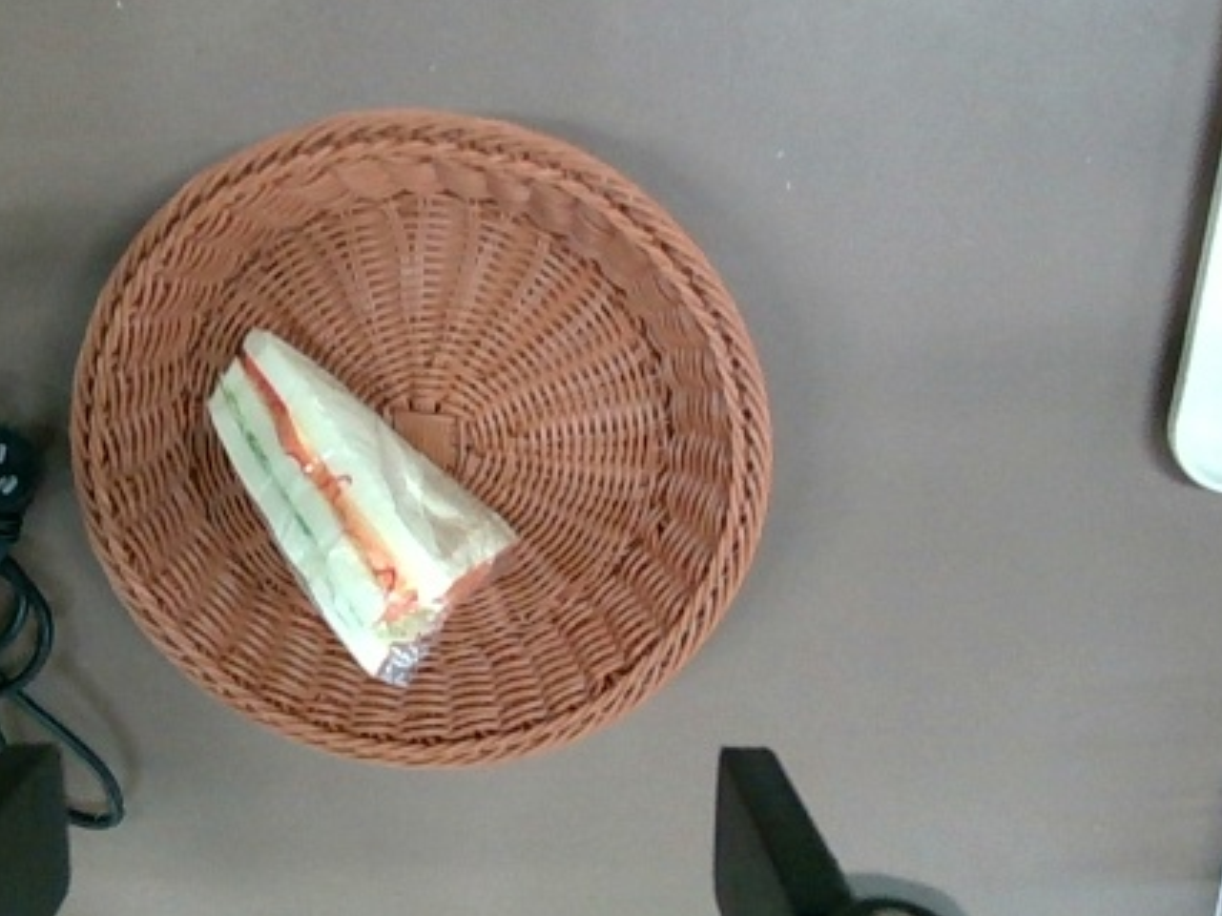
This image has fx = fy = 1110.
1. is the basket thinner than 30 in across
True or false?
true
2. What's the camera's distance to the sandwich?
roughly 17.1 in
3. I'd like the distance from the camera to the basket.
roughly 19.3 in
